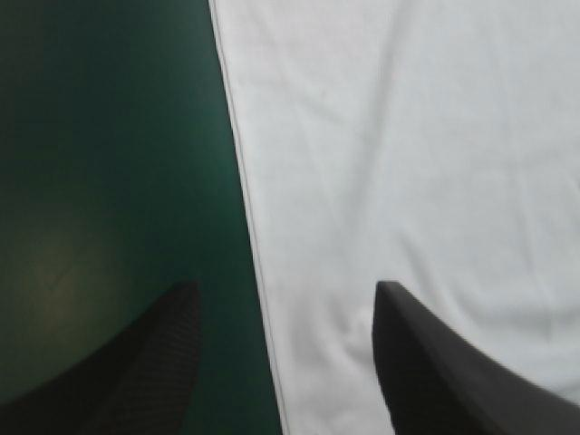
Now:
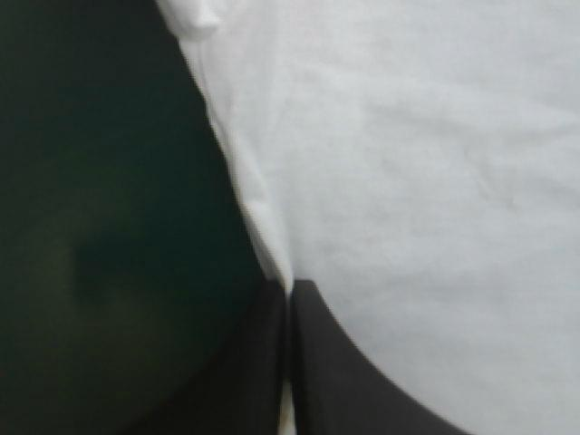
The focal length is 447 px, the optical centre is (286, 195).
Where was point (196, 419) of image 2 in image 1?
on the gripper
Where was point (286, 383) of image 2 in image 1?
on the gripper
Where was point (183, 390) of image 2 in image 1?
on the gripper
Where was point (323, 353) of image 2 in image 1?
on the gripper
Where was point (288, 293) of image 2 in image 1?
on the gripper
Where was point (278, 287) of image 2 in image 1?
on the gripper
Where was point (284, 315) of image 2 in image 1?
on the gripper
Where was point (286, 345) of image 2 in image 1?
on the gripper
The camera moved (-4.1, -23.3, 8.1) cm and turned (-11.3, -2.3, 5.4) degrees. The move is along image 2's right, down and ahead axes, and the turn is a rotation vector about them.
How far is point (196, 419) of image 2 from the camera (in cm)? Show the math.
Match in image 1: it moves with the camera, so can't triangulate
Depth: about 6.1 cm
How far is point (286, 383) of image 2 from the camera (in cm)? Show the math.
Match in image 1: it moves with the camera, so can't triangulate
Depth: about 11.0 cm
